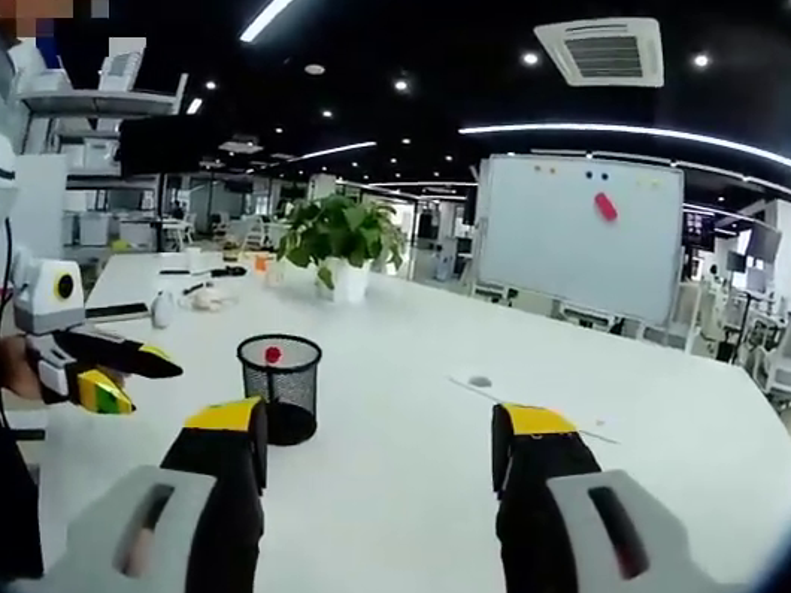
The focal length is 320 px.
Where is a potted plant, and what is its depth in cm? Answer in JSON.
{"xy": [341, 233], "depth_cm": 79.6}
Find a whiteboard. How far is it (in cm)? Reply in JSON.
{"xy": [549, 244], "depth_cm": 115.9}
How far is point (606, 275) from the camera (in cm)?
97.3
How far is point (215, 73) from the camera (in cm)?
298.8
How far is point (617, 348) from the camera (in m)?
0.635
